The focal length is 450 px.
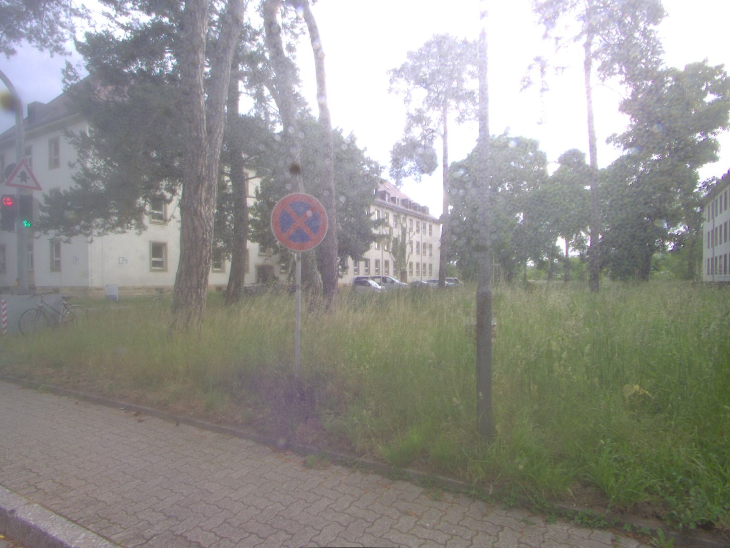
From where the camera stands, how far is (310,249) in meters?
4.66

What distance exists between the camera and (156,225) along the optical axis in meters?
33.2

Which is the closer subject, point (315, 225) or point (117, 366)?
point (315, 225)

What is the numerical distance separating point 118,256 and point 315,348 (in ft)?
101

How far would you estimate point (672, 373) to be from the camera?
4346 mm

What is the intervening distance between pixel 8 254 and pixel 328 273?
115 feet

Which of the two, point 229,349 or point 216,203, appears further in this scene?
point 216,203

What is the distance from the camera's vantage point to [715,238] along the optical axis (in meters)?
58.9

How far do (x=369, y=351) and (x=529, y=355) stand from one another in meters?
1.62

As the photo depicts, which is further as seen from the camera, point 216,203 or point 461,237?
point 461,237

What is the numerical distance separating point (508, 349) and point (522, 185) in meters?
54.1

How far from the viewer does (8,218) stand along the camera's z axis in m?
34.7

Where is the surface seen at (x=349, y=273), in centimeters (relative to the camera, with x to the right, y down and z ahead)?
(-208, -6, 5748)

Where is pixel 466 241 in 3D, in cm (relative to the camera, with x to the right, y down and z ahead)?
(1032, -318, 4617)

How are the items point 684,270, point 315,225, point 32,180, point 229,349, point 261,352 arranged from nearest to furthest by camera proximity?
point 315,225 → point 261,352 → point 229,349 → point 32,180 → point 684,270

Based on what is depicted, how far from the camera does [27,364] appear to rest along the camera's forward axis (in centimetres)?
661

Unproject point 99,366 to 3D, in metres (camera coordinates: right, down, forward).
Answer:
(-3.69, 1.24, 6.06)

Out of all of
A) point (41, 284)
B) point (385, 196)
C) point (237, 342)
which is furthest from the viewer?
point (385, 196)

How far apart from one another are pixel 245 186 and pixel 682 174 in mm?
42236

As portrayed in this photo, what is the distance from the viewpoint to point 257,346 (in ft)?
18.1

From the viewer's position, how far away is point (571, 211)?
137 feet

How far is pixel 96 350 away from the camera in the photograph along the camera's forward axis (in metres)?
6.27

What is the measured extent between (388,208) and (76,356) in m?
61.9
